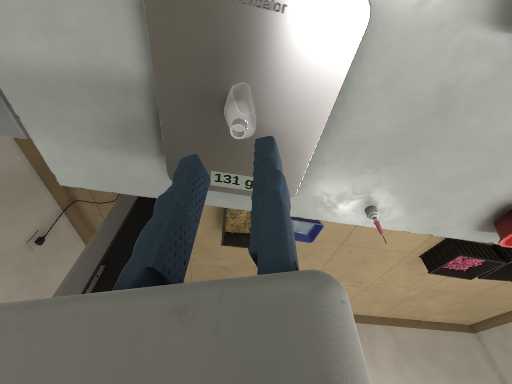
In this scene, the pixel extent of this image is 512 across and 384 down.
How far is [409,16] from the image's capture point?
17.6 cm

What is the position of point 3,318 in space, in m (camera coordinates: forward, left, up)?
(0.069, 0.080, -0.040)

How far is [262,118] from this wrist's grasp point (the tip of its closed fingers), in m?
0.099

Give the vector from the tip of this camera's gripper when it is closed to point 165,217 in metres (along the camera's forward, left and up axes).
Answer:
(-0.035, 0.043, -0.035)

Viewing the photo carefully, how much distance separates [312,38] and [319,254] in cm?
186.0

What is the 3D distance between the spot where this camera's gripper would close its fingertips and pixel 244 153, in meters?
0.118

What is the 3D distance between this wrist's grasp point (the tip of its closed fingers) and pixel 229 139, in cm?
11.3

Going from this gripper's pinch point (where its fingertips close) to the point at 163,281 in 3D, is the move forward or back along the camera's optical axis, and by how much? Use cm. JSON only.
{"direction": "back", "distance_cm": 4.5}

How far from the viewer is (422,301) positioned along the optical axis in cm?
248.2

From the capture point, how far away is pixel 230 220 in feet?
5.013

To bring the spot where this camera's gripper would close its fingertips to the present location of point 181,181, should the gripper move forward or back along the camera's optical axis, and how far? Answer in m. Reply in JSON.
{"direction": "back", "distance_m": 0.018}

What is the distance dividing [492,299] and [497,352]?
91.5cm

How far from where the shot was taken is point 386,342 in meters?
2.671

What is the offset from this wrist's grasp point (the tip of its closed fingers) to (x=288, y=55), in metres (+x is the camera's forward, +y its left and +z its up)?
(0.047, -0.025, 0.090)

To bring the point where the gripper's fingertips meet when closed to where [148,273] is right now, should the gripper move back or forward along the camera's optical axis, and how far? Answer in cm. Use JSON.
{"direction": "back", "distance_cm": 5.1}

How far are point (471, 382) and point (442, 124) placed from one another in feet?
12.945

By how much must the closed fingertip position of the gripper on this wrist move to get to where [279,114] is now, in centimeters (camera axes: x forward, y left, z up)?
(8.2, -2.1, 5.3)

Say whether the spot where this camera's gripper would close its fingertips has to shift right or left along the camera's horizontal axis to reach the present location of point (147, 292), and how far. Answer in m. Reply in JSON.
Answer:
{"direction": "left", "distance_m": 0.033}

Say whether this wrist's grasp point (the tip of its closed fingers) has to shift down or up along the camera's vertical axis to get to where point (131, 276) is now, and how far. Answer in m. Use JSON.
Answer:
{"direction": "down", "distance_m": 0.054}

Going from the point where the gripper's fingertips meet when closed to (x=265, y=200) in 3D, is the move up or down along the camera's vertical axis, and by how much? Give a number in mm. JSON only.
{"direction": "down", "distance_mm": 27}
